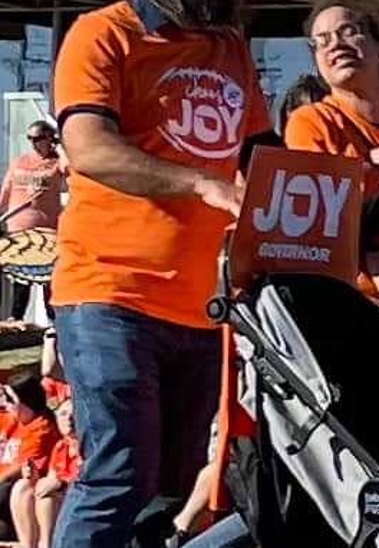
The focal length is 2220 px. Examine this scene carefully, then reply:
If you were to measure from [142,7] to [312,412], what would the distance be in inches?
48.5

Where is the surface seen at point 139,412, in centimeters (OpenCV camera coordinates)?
(-13, 36, 576)

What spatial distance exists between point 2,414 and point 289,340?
6727 mm

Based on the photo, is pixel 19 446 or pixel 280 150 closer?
pixel 280 150

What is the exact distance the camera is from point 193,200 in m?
5.83

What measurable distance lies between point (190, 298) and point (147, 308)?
5.2 inches

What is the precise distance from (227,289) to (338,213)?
15.2 inches

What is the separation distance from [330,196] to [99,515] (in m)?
1.02

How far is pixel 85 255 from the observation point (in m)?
5.87

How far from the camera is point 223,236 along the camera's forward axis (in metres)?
5.92

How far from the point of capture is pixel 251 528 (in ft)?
18.0

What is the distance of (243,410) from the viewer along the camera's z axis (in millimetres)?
5839

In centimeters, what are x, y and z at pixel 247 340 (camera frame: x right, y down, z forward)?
(15, 17, 558)

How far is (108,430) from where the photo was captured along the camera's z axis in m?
5.73

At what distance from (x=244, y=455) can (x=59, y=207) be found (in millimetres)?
9762

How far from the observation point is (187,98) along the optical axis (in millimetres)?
5897

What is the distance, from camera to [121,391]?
18.8ft

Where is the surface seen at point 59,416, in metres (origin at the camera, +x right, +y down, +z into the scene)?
(-0.64, 0.70, 10.98)

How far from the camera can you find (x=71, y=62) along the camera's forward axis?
5812mm

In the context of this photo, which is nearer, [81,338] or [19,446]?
[81,338]

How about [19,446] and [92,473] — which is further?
[19,446]
